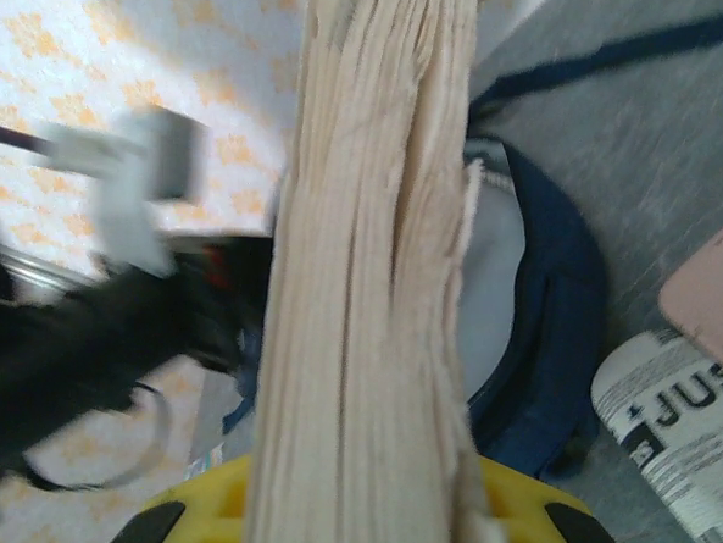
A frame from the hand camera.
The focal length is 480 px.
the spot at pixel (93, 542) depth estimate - 70.2 centimeters
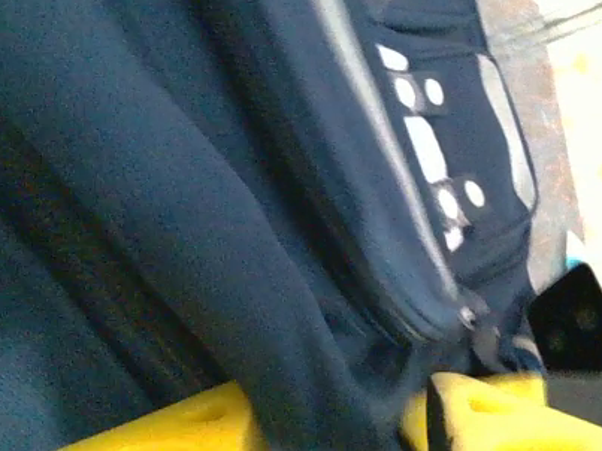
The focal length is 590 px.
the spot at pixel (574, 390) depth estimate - 15.5 centimeters
